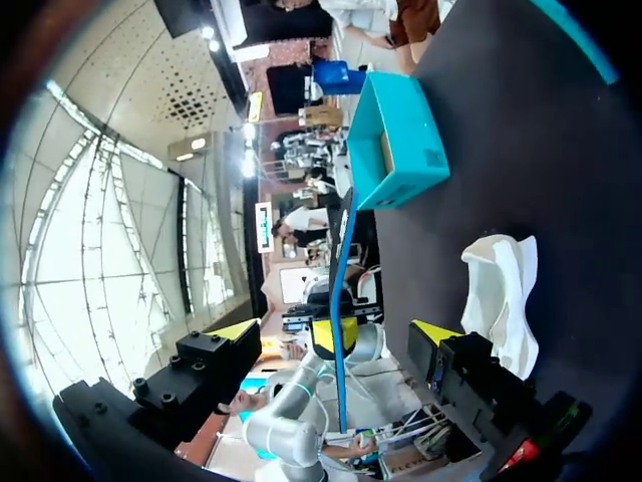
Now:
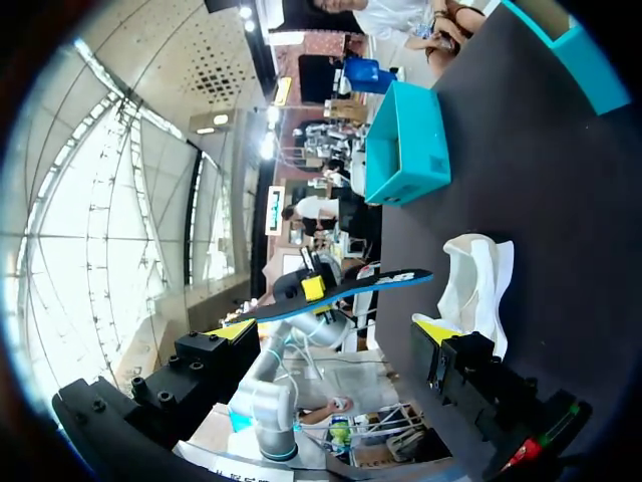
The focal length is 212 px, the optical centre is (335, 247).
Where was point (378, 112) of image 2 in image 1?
[356, 112]
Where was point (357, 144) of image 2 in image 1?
[337, 148]
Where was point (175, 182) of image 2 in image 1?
[161, 212]
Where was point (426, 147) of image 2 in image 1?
[418, 140]
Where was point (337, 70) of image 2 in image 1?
[306, 78]
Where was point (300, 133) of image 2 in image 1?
[278, 145]
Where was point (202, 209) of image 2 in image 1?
[192, 236]
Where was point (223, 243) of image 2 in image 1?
[218, 267]
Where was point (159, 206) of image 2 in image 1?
[150, 238]
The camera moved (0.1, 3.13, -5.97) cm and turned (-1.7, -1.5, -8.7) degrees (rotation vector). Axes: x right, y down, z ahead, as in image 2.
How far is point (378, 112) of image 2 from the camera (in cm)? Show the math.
In image 1: (356, 112)
Lens distortion: too large to triangulate
Estimated depth ≈ 60.3 cm
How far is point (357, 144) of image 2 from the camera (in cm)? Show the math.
In image 1: (337, 148)
Lens distortion: too large to triangulate
Estimated depth ≈ 427.1 cm
